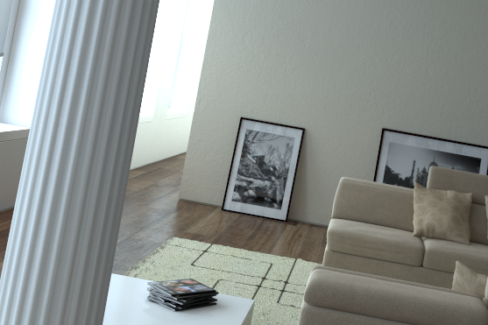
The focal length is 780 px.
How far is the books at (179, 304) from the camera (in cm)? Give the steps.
Edges: (148, 299), (216, 303)
Physical size ≈ 37.2 cm
Apparent size = √((216 - 148)² + (303 - 299)²) = 68 px
Distance = focal length × physical size / apparent size = 780 × 37.2 / 68 = 426.7 cm
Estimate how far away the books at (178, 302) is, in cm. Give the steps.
Edges: (148, 298), (216, 303)
Physical size ≈ 36.8 cm
Apparent size = √((216 - 148)² + (303 - 298)²) = 68 px
Distance = focal length × physical size / apparent size = 780 × 36.8 / 68 = 422.1 cm
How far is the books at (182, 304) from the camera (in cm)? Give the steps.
Edges: (147, 298), (217, 301)
Physical size ≈ 37.8 cm
Apparent size = √((217 - 147)² + (301 - 298)²) = 70 px
Distance = focal length × physical size / apparent size = 780 × 37.8 / 70 = 421.2 cm
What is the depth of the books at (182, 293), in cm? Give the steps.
Edges: (150, 294), (215, 290)
Physical size ≈ 35.5 cm
Apparent size = √((215 - 150)² + (294 - 290)²) = 65 px
Distance = focal length × physical size / apparent size = 780 × 35.5 / 65 = 426.0 cm
